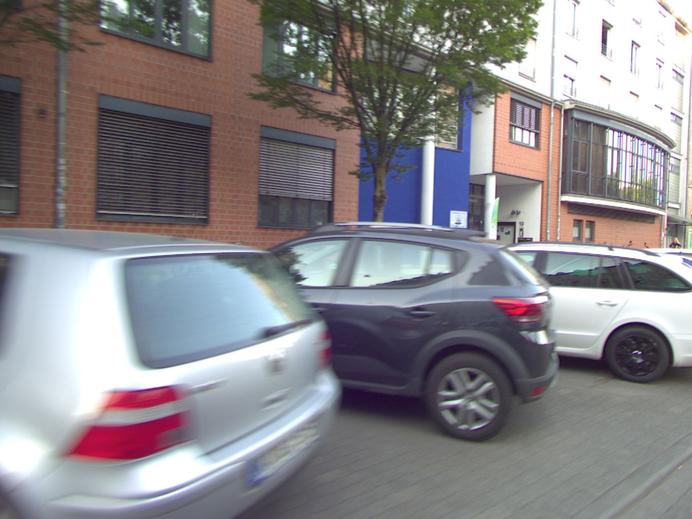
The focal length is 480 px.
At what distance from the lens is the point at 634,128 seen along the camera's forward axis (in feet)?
75.9

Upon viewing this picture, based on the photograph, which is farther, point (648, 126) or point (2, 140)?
point (648, 126)

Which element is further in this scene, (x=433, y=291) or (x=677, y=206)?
(x=677, y=206)

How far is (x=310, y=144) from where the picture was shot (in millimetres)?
13437

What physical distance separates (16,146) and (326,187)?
23.4 feet

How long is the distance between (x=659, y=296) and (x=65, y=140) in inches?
416

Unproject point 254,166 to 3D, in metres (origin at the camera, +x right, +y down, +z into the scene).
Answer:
(-2.30, -2.28, 12.41)

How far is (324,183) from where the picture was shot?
13.8 metres

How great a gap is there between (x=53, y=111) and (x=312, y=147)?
19.8ft

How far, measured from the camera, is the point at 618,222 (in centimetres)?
2503

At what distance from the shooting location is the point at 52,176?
9.90 meters

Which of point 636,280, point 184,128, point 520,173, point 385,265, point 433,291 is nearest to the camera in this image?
point 433,291

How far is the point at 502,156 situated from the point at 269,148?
10.1 meters

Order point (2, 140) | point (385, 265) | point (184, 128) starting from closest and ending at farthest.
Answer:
point (385, 265), point (2, 140), point (184, 128)

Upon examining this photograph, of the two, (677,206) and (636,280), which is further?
(677,206)

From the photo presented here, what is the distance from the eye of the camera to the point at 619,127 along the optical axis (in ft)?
74.7

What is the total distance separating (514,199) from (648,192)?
8.79 meters

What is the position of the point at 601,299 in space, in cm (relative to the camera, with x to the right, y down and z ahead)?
(290, 43, 534)

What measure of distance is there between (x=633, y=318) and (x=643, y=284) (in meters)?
0.38

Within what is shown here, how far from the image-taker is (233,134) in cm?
1203

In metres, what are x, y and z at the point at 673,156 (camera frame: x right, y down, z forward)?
(21.51, -6.48, 30.25)

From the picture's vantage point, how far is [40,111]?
9685 millimetres

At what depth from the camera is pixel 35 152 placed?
9.70m
